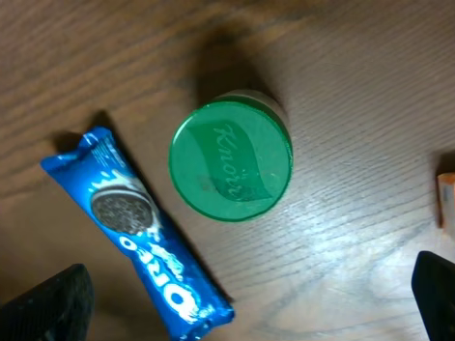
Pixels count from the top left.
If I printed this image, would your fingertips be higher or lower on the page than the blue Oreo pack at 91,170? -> Lower
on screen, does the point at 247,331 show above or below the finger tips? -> Below
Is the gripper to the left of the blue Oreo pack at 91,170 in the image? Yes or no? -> No
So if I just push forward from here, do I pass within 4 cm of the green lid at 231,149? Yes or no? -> Yes
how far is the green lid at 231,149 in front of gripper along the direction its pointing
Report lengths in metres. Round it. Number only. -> 0.08
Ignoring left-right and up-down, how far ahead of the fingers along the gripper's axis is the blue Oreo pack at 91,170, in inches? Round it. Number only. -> 6
